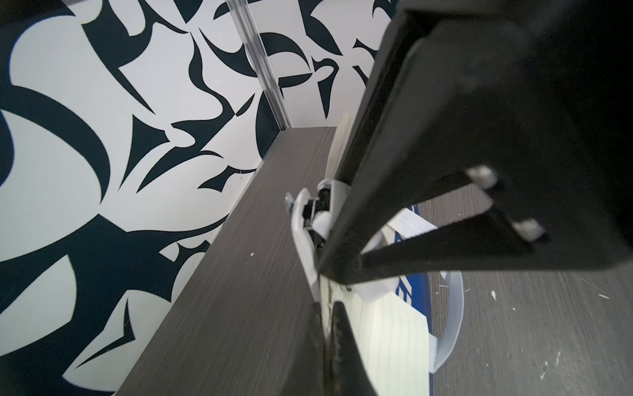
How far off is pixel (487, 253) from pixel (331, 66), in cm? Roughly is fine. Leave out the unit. 61
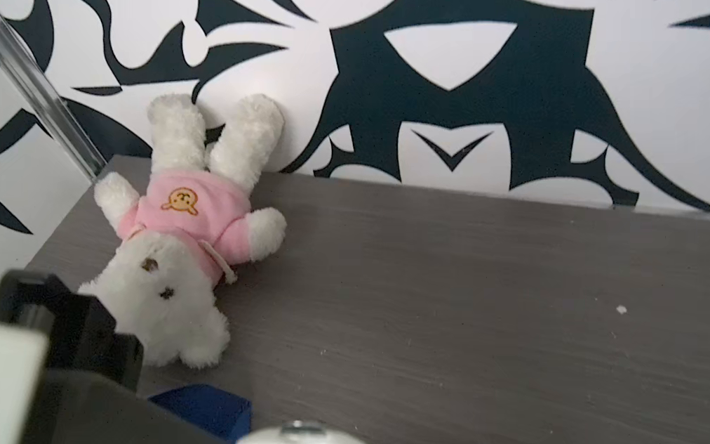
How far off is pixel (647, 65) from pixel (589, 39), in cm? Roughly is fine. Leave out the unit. 5
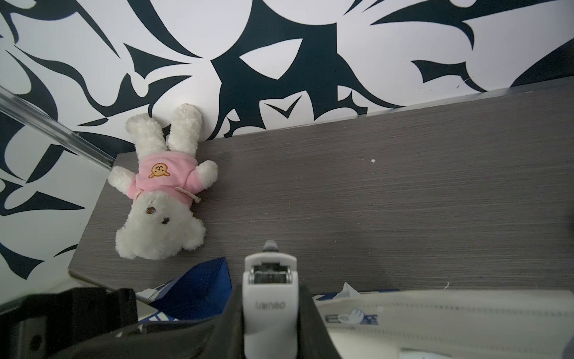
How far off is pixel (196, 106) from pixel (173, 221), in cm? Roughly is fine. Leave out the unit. 25
